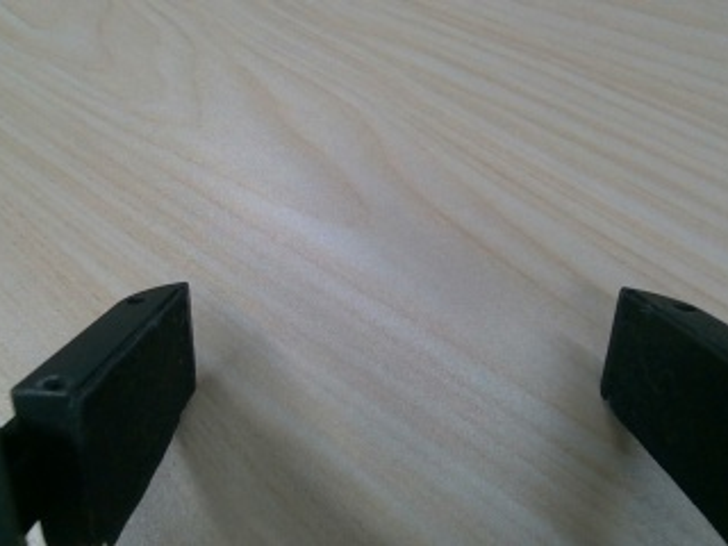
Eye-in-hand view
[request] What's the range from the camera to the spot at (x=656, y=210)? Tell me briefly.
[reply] The distance between the lens and the spot at (x=656, y=210) is 125 millimetres.
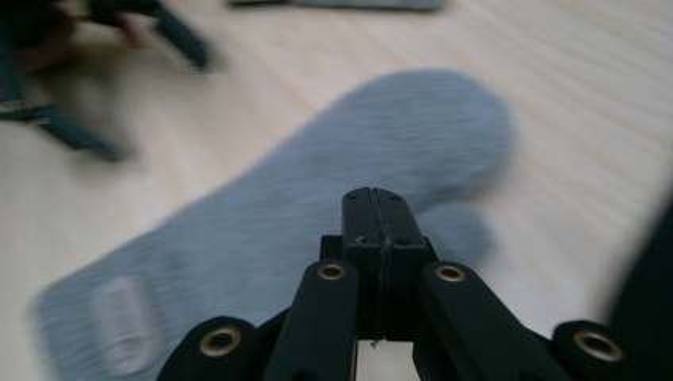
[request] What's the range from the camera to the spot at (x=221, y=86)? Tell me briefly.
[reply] The distance between the lens and the spot at (x=221, y=86) is 222 millimetres.
